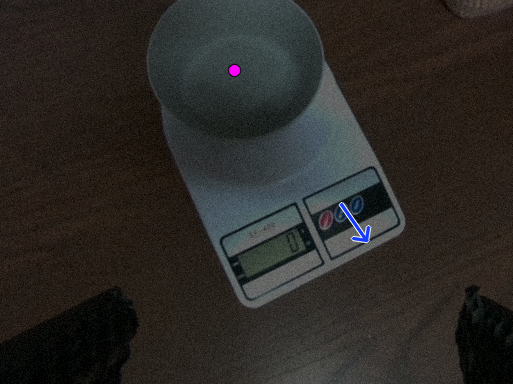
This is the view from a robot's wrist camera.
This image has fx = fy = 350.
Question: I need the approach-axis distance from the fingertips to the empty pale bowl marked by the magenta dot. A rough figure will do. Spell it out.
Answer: twenty-two centimetres

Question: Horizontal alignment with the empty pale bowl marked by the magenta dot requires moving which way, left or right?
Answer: left

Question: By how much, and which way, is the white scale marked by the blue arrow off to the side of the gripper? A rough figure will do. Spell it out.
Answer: right by six centimetres

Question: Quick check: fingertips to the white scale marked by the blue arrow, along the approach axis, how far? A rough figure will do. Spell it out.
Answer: seventeen centimetres

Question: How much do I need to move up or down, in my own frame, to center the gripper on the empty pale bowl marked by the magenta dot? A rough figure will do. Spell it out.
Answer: up by four centimetres

